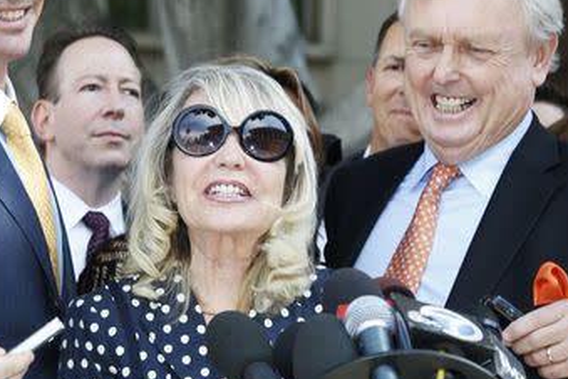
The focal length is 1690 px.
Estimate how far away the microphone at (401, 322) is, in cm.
314.5
